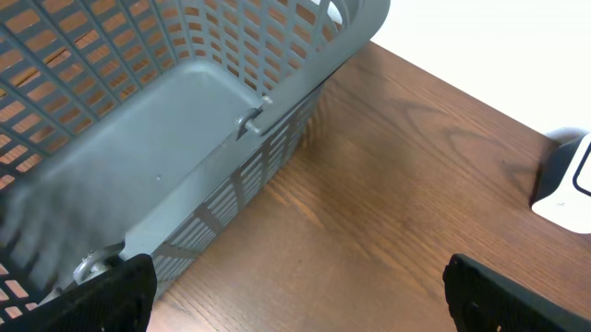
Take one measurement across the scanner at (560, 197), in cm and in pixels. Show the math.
Actual span ≈ 12.5 cm
Edges: (560, 145), (560, 226)
Apparent span = 226 − 145 = 81 px
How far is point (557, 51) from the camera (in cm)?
41.6
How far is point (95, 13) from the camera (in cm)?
32.1
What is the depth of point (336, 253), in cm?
41.2
